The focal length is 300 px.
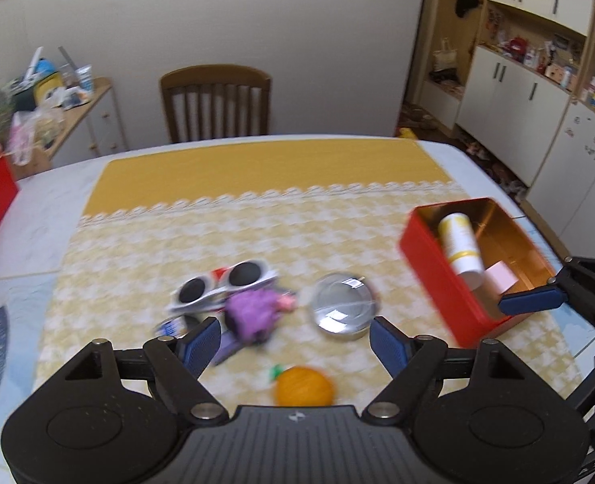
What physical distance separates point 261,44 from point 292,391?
1145 mm

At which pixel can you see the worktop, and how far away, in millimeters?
(50, 207), 412 millimeters

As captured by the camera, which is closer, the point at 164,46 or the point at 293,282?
the point at 293,282

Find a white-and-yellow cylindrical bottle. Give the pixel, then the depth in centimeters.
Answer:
[460,239], 33.8 centimeters

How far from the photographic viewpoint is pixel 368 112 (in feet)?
4.20

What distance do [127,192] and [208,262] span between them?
0.22 meters

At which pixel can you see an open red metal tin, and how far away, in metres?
(432, 263), 0.321 metres

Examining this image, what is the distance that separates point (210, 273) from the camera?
13.34 inches

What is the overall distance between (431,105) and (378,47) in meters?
1.89

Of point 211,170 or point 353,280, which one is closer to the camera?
point 353,280

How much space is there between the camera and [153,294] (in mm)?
314

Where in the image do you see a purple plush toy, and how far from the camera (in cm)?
(255, 312), 26.4 cm

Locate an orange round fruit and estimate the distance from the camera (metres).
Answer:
(304,386), 0.213 metres

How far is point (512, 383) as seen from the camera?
5.5cm

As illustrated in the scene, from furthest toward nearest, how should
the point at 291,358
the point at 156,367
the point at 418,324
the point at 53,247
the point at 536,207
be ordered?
the point at 536,207 > the point at 53,247 > the point at 418,324 > the point at 291,358 > the point at 156,367

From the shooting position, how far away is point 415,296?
338 millimetres

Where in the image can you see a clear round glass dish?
[343,304]

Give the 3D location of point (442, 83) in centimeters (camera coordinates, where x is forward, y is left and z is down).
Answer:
(241.2, -142.4, -156.8)

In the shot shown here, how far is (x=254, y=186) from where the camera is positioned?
0.46 meters

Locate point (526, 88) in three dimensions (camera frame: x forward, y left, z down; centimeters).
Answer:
(144.6, -160.6, -109.0)

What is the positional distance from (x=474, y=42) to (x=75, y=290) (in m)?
2.87

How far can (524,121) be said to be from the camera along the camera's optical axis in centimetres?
156.1

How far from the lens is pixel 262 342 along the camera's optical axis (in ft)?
0.94
